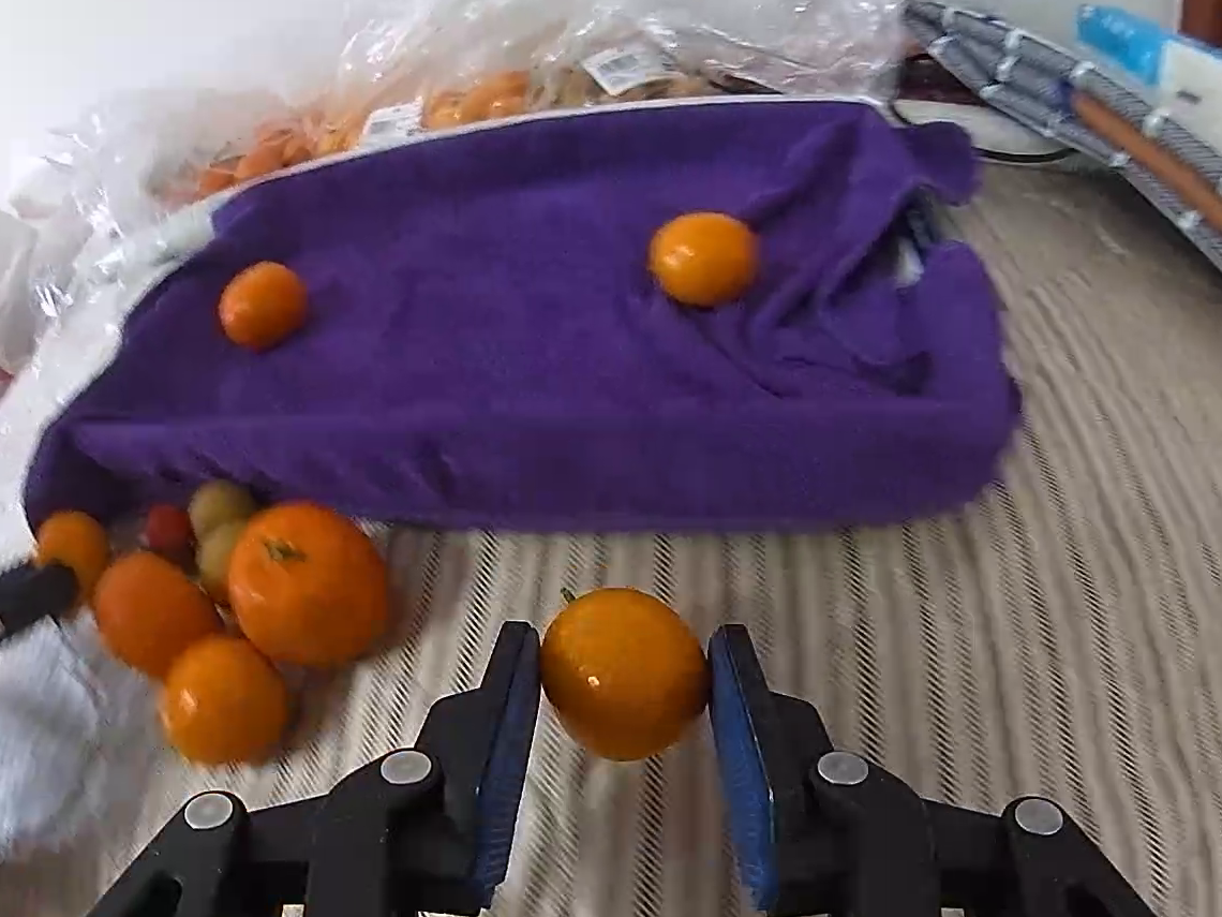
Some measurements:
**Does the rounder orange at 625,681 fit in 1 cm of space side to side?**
no

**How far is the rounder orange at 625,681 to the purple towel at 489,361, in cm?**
approximately 14.8 cm

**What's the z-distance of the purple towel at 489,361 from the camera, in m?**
approximately 0.223 m

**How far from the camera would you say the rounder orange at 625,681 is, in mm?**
approximately 101 mm

